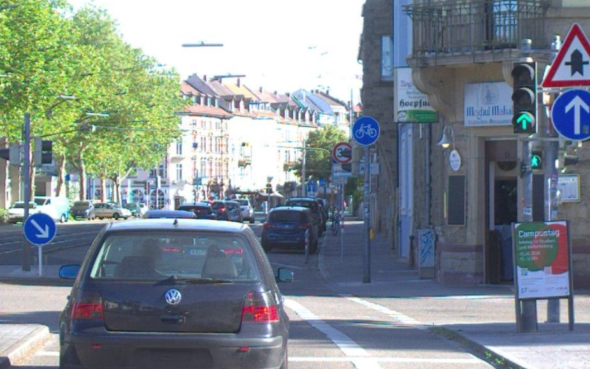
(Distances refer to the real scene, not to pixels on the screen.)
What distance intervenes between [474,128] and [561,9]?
3033mm

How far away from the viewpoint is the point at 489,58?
4003 centimetres

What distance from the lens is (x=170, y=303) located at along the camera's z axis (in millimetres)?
15349

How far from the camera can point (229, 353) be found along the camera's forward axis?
1516 centimetres

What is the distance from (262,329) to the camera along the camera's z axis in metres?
15.5

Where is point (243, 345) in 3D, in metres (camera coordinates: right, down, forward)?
(-0.36, 1.12, 15.31)

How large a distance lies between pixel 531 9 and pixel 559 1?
4.10ft

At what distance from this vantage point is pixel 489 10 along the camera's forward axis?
4146cm

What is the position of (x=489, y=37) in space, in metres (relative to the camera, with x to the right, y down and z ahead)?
(3.68, -2.75, 41.41)

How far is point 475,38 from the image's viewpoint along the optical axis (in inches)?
1639

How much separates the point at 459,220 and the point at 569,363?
79.4 feet

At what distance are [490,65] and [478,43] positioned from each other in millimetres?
1525

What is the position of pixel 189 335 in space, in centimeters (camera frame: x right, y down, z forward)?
(-74, 105, 1529)

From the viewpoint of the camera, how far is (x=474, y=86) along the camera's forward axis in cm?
4165

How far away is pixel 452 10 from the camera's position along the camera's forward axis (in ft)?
157

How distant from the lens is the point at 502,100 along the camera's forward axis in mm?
40915

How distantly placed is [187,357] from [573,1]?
2595cm
